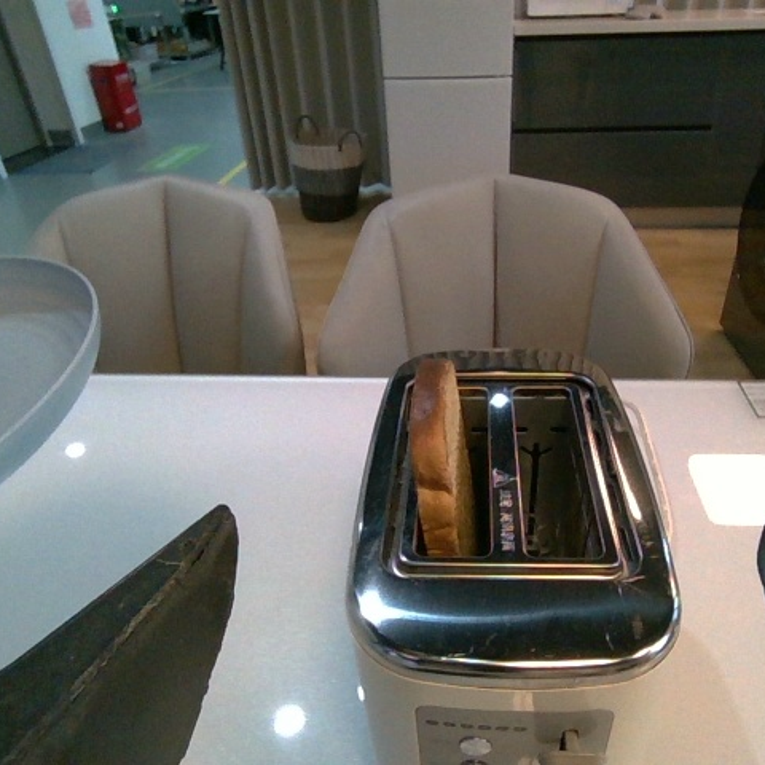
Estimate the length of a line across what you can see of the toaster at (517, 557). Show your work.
Real span ≈ 14.8 cm
Endpoints: (351, 557), (670, 557)
Apparent span = 670 - 351 = 319 px
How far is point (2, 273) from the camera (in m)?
0.306
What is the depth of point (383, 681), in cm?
26.9
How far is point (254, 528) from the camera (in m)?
0.578
